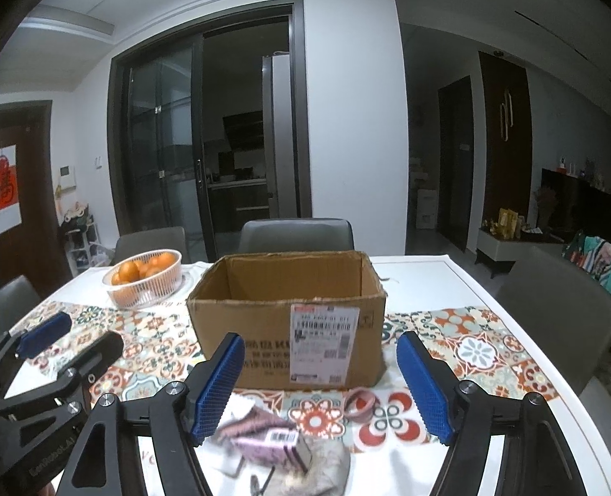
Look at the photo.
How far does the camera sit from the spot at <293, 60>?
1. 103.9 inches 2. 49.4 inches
2
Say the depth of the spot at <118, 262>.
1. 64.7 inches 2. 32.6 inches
2
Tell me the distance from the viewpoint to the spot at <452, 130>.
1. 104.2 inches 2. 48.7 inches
1
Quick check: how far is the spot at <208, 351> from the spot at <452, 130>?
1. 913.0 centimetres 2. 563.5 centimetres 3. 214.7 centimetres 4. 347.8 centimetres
4
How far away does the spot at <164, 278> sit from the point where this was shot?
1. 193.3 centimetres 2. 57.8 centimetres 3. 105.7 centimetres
2
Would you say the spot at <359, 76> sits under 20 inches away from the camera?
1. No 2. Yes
1
